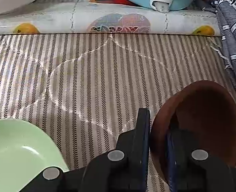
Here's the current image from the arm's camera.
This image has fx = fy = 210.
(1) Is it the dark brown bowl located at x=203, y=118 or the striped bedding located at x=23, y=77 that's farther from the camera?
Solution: Looks like the striped bedding.
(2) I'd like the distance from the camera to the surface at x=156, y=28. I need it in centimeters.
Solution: It's about 26.3 centimeters away.
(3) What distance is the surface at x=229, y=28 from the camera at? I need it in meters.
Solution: Its depth is about 0.244 meters.
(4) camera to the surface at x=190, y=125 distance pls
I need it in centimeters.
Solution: That's 13.8 centimeters.
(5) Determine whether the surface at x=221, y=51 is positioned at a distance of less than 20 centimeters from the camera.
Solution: No.
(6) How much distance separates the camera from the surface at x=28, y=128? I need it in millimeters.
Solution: Its depth is about 167 millimeters.
